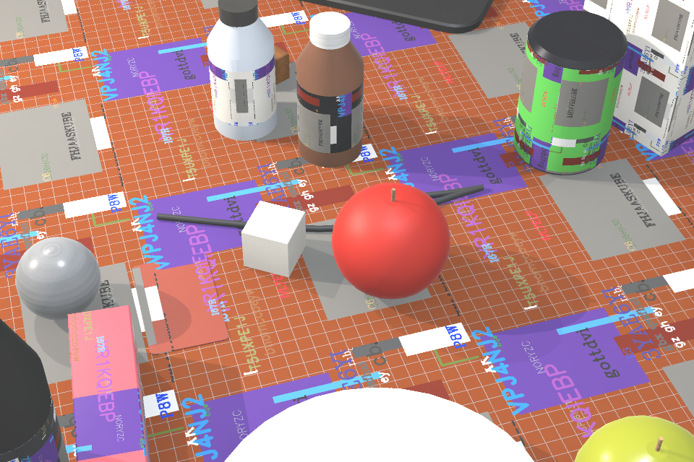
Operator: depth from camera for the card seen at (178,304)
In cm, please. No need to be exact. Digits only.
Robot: 81
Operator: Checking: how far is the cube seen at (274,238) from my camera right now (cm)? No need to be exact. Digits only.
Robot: 81
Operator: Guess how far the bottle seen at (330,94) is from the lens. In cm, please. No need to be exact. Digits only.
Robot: 87
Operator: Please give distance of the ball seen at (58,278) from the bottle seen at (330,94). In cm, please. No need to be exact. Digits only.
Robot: 25
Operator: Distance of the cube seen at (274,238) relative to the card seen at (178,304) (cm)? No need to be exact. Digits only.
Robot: 8
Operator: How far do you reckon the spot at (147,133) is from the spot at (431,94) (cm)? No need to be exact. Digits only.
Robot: 24
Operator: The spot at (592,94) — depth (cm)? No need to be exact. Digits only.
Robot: 86
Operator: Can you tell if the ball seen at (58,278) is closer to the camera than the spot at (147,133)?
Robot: yes
